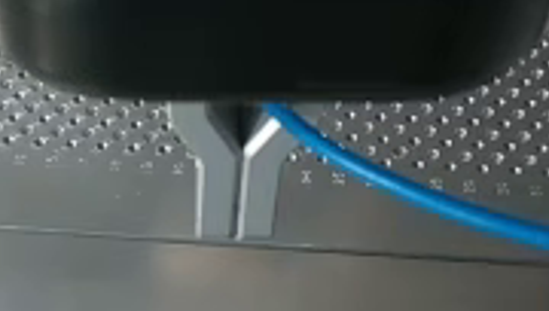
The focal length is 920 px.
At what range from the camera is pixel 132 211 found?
21.54 inches

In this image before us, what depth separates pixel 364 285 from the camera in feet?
1.75

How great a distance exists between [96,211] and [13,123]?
91 millimetres

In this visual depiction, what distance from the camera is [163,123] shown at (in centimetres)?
59.8

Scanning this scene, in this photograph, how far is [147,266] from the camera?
523 mm

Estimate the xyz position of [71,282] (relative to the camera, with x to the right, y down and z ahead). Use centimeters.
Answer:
(-11.3, 7.1, 51.0)

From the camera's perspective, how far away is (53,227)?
1.751 feet

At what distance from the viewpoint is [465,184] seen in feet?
1.94

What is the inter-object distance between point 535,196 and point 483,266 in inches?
2.68

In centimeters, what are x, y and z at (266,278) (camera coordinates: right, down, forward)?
(-0.4, 7.0, 52.7)

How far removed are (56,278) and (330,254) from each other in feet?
0.52

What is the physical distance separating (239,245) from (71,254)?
9.7 cm

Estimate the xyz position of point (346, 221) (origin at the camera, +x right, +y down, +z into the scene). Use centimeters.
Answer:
(4.2, 3.9, 56.0)

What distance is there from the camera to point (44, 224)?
1.752 feet

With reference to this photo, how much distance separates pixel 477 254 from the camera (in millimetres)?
555

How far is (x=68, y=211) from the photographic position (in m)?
0.54
